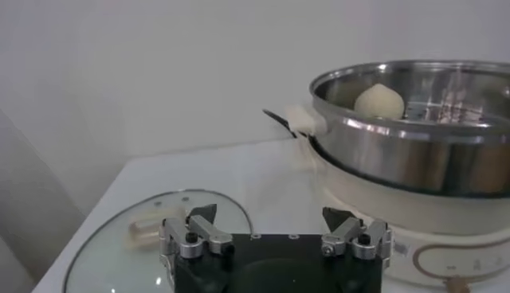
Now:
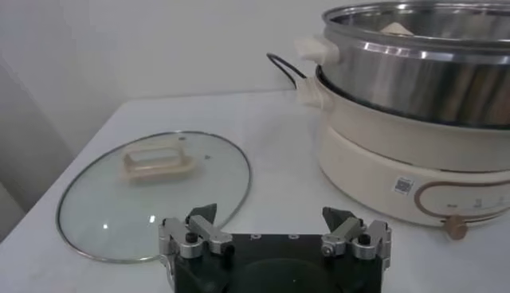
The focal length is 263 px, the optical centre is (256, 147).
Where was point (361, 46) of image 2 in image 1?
[345, 121]
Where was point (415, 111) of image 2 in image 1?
[402, 181]
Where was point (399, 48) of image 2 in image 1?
[379, 127]
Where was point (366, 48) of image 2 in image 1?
[349, 124]
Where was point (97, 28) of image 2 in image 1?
[104, 95]
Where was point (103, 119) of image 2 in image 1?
[109, 176]
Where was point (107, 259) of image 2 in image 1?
out of view
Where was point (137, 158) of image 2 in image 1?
[142, 224]
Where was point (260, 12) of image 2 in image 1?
[254, 71]
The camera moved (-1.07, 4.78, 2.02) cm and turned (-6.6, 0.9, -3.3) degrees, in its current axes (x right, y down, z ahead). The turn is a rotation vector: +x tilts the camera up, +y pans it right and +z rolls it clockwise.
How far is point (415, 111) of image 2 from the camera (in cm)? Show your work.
Same point in image 1: (402, 181)
Lens distortion: small
Corrected for the turn = (402, 181) rotated by (6.6, -0.9, 3.3) degrees = (394, 158)
Disparity in y = 158 − 111 = 47 px
Pixels from centre = 158 − 147 = 11 px
Depth = (focal length × move down − pixels from centre × move ahead) / disparity = (263 × 4.78 − 11 × 2.02) / 47 = (1257.14 − 22.22) / 47 = 1234.92 / 47 = 26.3 cm
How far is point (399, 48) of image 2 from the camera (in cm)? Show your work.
Same point in image 1: (379, 127)
Lens distortion: small
Corrected for the turn = (379, 127) rotated by (6.6, -0.9, 3.3) degrees = (377, 104)
Disparity in y = 104 − 48 = 56 px
Pixels from centre = 104 − 147 = -43 px
Depth = (focal length × move down − pixels from centre × move ahead) / disparity = (263 × 4.78 − (-43) × 2.02) / 56 = (1257.14 − (-86.86)) / 56 = 1344 / 56 = 24.0 cm
